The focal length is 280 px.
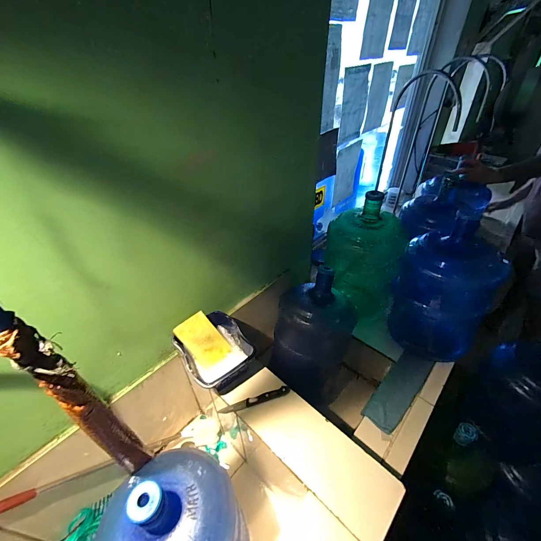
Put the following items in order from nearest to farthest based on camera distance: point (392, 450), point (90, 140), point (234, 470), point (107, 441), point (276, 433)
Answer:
point (107, 441)
point (90, 140)
point (276, 433)
point (392, 450)
point (234, 470)

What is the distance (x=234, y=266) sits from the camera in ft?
2.83

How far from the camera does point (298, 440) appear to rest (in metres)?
0.62

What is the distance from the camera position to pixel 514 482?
956 millimetres

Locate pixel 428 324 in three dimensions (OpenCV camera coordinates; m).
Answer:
(0.520, 0.178, 0.912)

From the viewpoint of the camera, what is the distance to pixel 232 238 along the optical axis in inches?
32.44

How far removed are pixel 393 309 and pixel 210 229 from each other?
0.68 meters

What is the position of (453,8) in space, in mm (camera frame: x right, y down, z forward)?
(944, -1354, 1428)

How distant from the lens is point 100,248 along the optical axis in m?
0.59

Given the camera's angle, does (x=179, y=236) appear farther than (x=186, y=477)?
Yes

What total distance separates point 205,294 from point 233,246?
0.536 feet

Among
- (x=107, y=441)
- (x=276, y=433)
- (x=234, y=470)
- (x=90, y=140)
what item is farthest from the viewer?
(x=234, y=470)

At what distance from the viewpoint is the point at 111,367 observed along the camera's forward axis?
2.197ft

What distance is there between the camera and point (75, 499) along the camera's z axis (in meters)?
0.73

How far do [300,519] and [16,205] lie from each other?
721mm

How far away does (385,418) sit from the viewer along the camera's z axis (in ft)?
2.62

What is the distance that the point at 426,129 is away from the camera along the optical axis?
1.68 meters

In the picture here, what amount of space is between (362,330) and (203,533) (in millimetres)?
742

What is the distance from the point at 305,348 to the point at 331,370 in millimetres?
111

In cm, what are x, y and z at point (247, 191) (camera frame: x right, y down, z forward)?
(-6.7, -23.1, 81.0)

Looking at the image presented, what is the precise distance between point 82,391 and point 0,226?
26.9 cm

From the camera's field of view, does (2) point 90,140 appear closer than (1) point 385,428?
Yes

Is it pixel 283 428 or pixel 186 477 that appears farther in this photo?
pixel 283 428
